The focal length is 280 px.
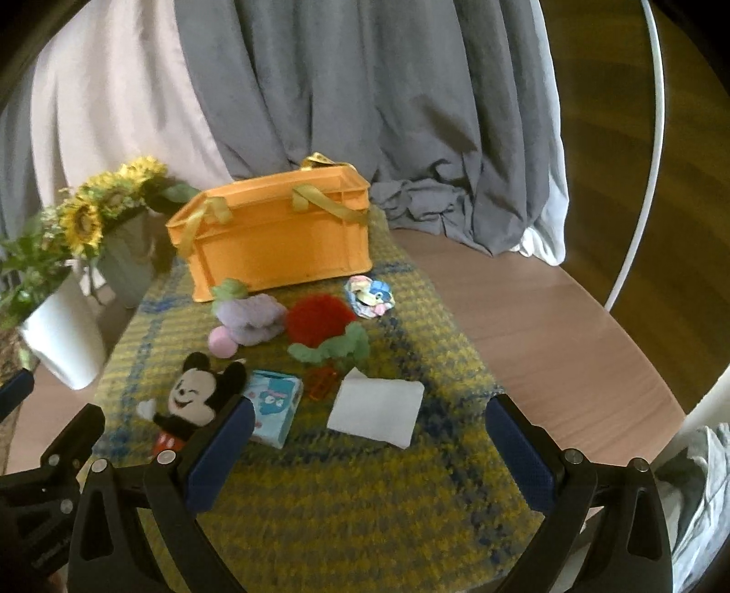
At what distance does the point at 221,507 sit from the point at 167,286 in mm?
432

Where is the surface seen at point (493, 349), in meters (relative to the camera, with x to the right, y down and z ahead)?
(0.151, 0.043, 0.316)

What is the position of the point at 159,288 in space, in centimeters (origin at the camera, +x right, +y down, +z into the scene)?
(-39.7, -4.9, 42.5)

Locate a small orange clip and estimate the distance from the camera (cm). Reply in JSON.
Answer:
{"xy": [322, 383], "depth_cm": 27.5}

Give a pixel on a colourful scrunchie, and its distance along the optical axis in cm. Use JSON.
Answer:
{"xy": [370, 297], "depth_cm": 33.7}

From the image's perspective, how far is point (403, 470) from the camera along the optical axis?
0.207 metres

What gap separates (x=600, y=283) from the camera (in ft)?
1.233

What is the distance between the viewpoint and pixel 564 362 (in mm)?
292

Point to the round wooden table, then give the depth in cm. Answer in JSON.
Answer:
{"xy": [548, 319], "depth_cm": 35.5}

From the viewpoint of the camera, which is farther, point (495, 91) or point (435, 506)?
point (495, 91)

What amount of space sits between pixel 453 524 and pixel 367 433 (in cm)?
11.0

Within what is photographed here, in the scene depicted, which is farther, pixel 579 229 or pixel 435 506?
pixel 579 229

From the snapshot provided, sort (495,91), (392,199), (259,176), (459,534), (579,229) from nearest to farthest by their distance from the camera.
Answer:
(459,534) < (495,91) < (579,229) < (259,176) < (392,199)

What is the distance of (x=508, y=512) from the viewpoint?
0.546 feet

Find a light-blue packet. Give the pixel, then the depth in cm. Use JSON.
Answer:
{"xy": [274, 406], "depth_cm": 22.9}

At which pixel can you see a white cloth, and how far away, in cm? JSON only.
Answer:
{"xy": [377, 408], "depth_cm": 24.2}

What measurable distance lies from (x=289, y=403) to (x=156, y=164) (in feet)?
1.566

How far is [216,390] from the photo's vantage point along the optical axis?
8.82 inches

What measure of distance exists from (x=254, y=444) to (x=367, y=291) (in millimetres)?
215

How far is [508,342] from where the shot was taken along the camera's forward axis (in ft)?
1.066

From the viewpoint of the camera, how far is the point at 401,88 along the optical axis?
39.3cm

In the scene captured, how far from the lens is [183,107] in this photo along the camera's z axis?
0.369 m
